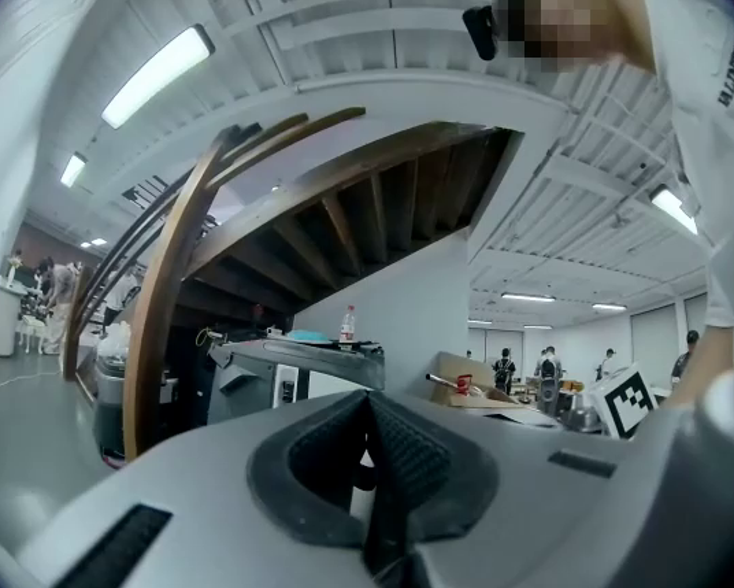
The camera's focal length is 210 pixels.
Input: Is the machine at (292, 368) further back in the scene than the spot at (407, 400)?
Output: yes
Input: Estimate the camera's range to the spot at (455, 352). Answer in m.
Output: The camera is 1.91m from the spot at (455, 352).
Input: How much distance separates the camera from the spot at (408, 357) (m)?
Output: Around 1.90m.
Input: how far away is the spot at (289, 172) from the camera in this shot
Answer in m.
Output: The camera is 1.36m from the spot at (289, 172).
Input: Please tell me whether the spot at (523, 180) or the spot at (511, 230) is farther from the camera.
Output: The spot at (511, 230) lies farther out.
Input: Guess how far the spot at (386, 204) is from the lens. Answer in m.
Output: About 1.39m.
